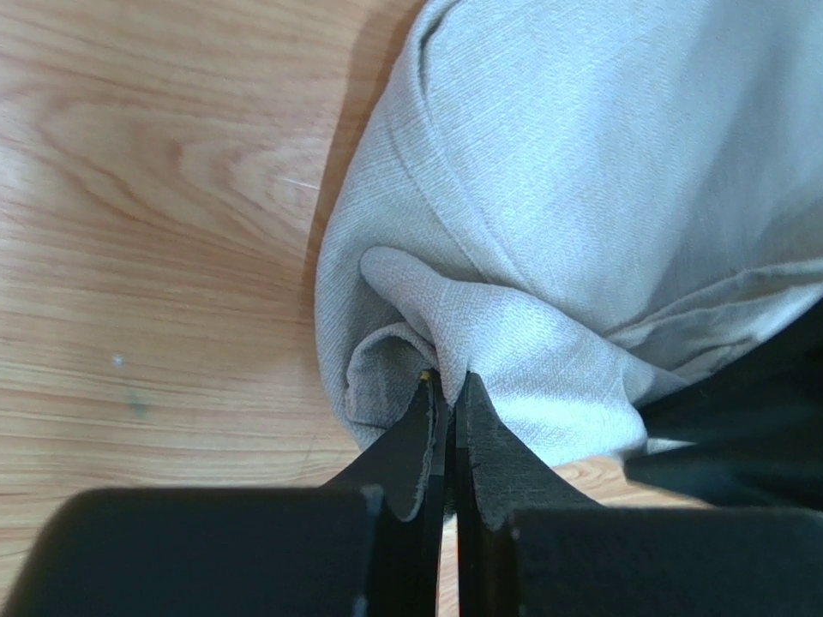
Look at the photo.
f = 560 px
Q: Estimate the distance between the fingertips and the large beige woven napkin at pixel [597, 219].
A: ~8.1 centimetres.
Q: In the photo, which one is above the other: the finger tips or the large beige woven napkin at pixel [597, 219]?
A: The large beige woven napkin at pixel [597, 219].
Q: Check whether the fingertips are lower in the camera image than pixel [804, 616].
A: No.
